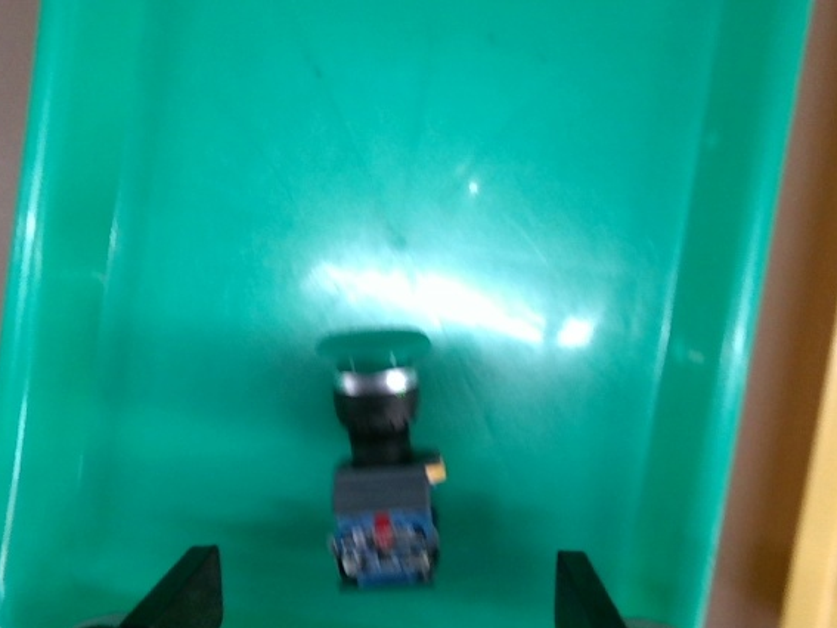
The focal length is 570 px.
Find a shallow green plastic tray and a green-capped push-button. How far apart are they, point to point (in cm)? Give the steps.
Shallow green plastic tray: at (666, 296), depth ≈ 21.6 cm
Green-capped push-button: at (381, 475), depth ≈ 19.2 cm
Difference across the image ≈ 12.3 cm
Depth difference = 21.6 - 19.2 = 2.4 cm
Distance = √(difference across the image² + depth difference²) = √(12.3² + 2.4²) = 12.5 cm
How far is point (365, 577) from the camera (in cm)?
19.3
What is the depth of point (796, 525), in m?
0.197
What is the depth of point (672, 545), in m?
0.205
